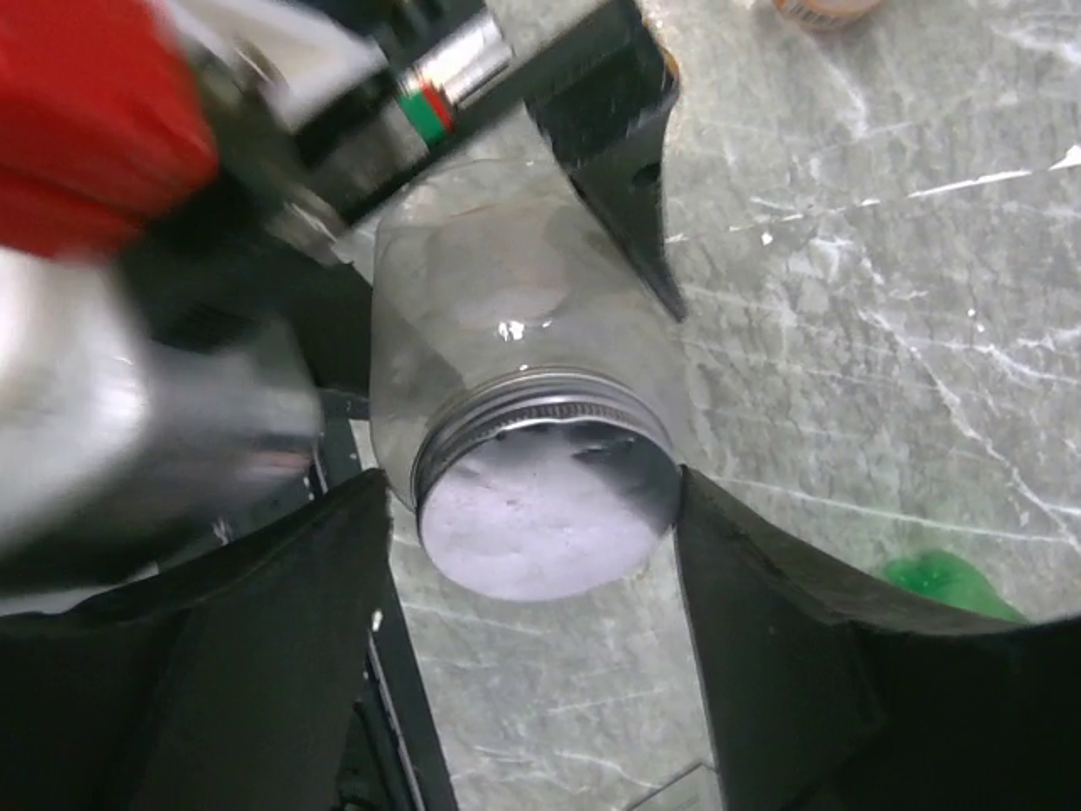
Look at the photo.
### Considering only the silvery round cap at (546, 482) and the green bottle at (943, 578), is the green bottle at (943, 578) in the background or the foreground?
The background.

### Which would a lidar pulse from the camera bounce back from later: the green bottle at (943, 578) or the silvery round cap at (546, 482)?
The green bottle.

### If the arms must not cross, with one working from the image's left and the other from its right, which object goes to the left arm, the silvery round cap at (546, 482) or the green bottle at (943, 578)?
The silvery round cap.

